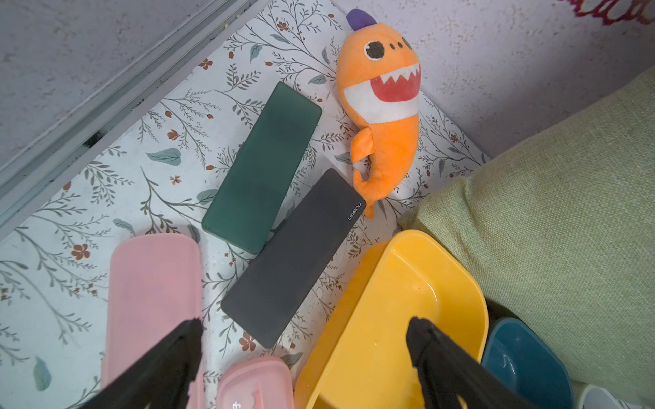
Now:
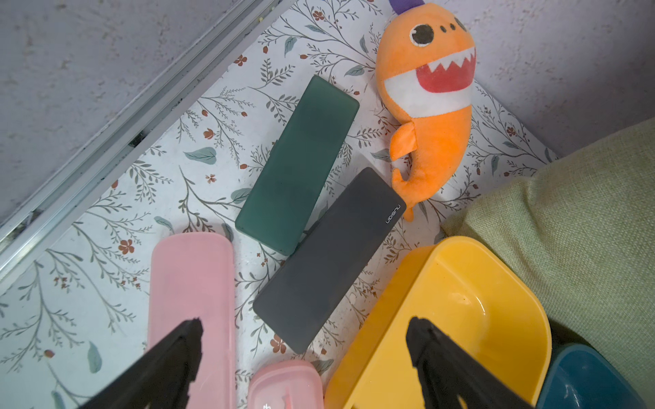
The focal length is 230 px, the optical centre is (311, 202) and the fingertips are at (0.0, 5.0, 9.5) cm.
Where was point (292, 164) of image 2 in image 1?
[259, 165]
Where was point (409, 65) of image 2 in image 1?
[364, 76]
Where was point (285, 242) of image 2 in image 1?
[253, 241]
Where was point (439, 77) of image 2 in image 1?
[390, 88]
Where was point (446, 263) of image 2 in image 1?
[400, 255]
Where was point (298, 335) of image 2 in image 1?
[268, 331]
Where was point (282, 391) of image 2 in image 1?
[252, 388]
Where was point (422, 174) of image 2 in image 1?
[379, 175]
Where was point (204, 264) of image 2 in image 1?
[169, 266]
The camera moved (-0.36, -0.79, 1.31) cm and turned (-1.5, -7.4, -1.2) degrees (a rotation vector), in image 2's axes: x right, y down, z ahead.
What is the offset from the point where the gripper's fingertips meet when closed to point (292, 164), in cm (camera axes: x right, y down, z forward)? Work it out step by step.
In image 1: (259, 165)
Lens distortion: small
With the camera's turn undone = (259, 165) rotated by (1.5, 7.4, 1.2) degrees = (290, 159)
Disparity in y = 159 − 164 = -5 px, too small to triangulate
Depth ≈ 25.2 cm
Right of the camera ≈ -2.1 cm
Down from the camera ≈ -4.0 cm
Offset = (right, down, depth) − fingertips = (-2.1, -4.0, 25.2) − (0.0, 5.0, 9.5) = (-2.1, -9.0, 15.7) cm
Between the fingers? no
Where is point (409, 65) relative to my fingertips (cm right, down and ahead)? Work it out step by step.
In image 1: (364, 76)
Lens distortion: small
With the camera's turn undone = (364, 76) rotated by (1.5, 7.4, 1.2) degrees = (400, 64)
Disparity in x = 400 − 409 = -9 px, too small to triangulate
Depth ≈ 23.9 cm
Right of the camera ≈ 10.2 cm
Down from the camera ≈ -13.5 cm
Offset = (right, down, depth) − fingertips = (10.2, -13.5, 23.9) − (0.0, 5.0, 9.5) = (10.2, -18.5, 14.4) cm
Between the fingers? no
